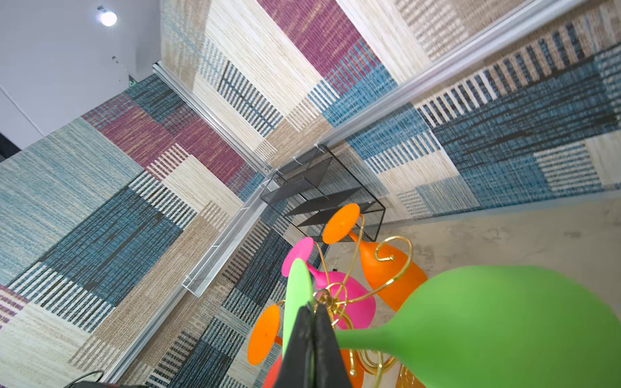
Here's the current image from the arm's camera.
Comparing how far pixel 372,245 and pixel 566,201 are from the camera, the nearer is pixel 372,245.
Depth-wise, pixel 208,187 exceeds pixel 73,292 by 24.7 centimetres.
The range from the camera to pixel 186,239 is 79.5 centimetres.
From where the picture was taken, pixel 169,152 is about 81.4 centimetres away.
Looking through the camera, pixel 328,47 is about 50.6 centimetres away.
